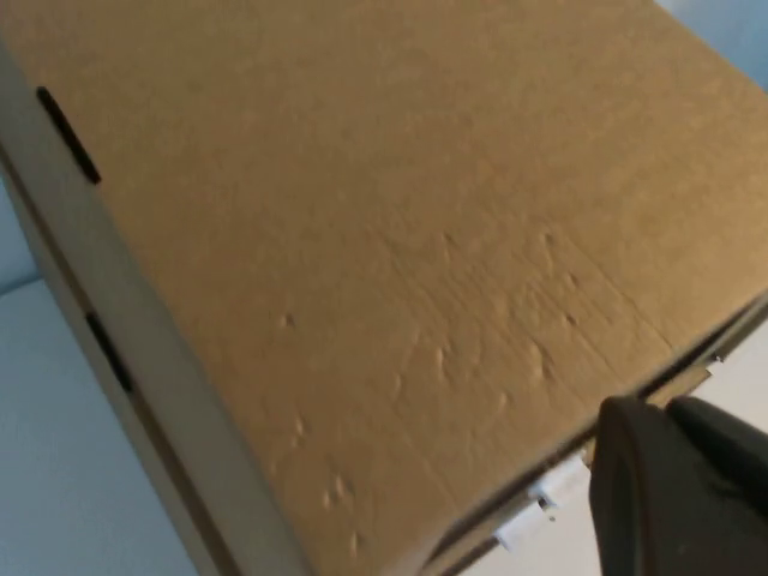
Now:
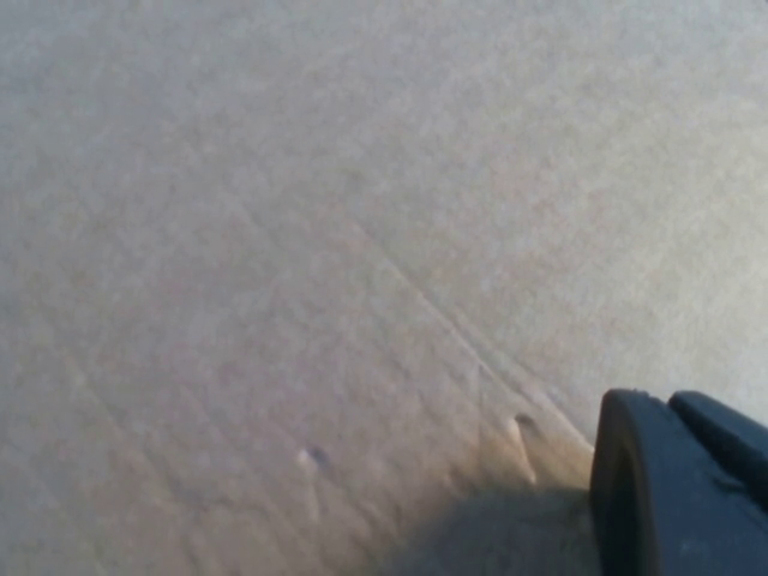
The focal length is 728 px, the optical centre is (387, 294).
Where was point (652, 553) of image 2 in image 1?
on the gripper
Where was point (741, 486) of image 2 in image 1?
on the gripper
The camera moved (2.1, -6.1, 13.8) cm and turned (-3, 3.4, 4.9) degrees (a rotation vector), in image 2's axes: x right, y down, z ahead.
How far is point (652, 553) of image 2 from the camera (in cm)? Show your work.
Match in image 1: it moves with the camera, so can't triangulate
Depth ≈ 7.4 cm
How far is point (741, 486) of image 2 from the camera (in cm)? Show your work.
Match in image 1: it moves with the camera, so can't triangulate
Depth ≈ 8.8 cm
